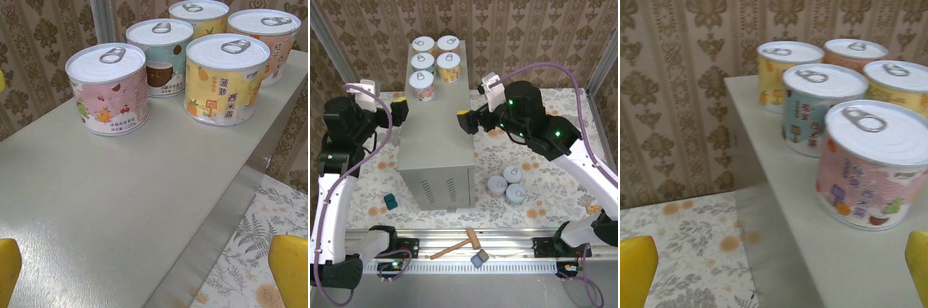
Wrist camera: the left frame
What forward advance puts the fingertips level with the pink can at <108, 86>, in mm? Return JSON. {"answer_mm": 146}
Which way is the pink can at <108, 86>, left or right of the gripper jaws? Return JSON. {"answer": "left"}
